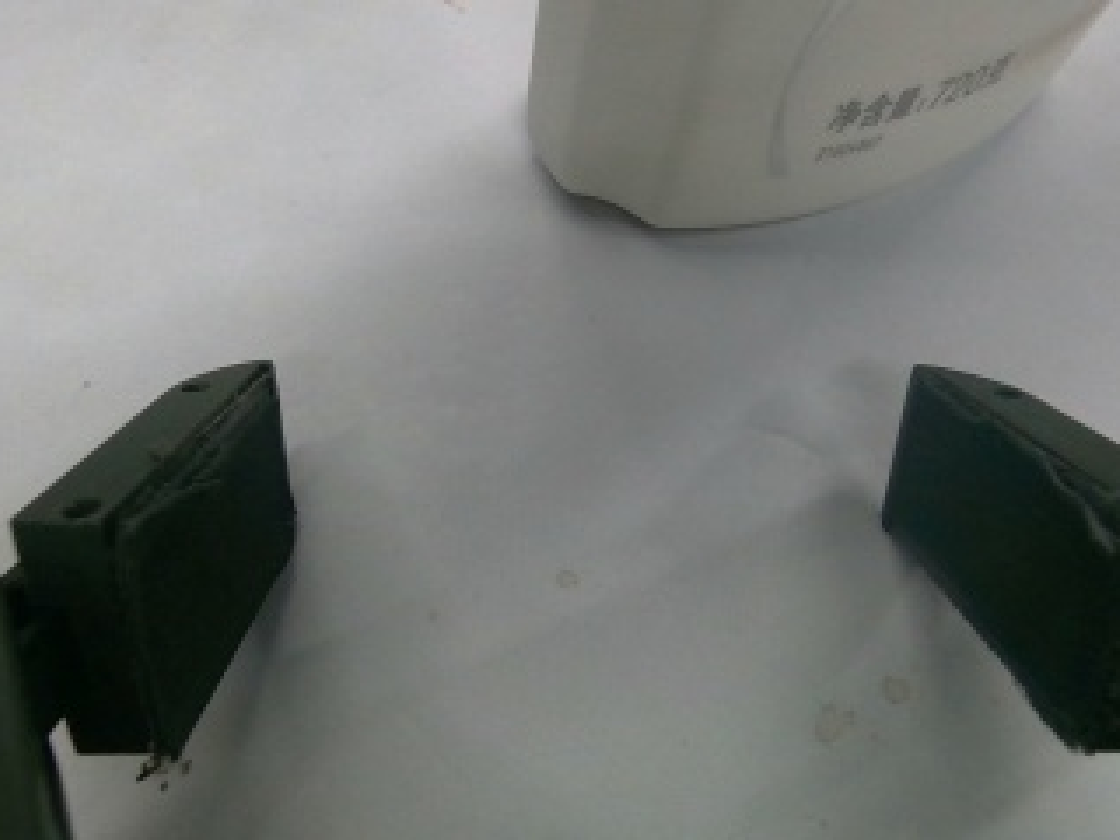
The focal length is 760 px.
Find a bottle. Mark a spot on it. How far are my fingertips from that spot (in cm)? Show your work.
Where the fingertips would meet: pixel (610, 434), depth ≈ 11.2 cm
Bottle: pixel (729, 113), depth ≈ 10.0 cm
Ahead = object depth - fingertip depth = 10.0 - 11.2 = -1.2 cm
Right of the fingertips ≈ 1.5 cm
Down from the fingertips ≈ -4.2 cm
Total distance = √(ahead² + right² + down²) = √((-1.2)² + 1.5² + (-4.2)²) = 4.6 cm
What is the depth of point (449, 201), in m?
0.126
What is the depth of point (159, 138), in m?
0.130
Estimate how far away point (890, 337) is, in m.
0.117
